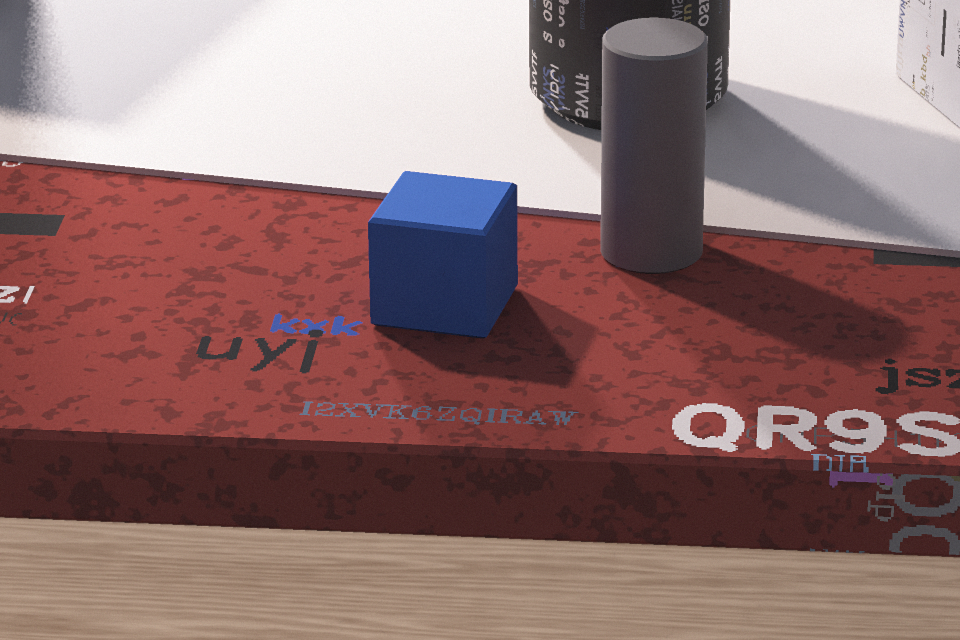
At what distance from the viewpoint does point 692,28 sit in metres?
0.98

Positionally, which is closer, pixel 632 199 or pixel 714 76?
pixel 632 199

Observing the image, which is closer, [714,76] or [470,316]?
[470,316]

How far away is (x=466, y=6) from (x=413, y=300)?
0.23m

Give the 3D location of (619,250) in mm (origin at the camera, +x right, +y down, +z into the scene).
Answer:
(40, -20, 995)

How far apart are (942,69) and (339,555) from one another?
1.23 m

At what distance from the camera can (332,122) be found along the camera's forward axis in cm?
108.6

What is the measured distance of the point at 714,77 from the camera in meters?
1.08

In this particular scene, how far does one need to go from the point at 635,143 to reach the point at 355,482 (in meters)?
0.14

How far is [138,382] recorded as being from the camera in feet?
3.08

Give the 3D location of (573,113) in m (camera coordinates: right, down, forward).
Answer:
(0.029, -0.064, 1.074)

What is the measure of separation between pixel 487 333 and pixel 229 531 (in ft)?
4.43

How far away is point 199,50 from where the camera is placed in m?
1.14

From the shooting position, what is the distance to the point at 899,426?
914mm

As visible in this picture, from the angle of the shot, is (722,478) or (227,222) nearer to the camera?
(722,478)

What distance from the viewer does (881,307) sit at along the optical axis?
3.199 ft

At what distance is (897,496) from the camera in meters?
0.90
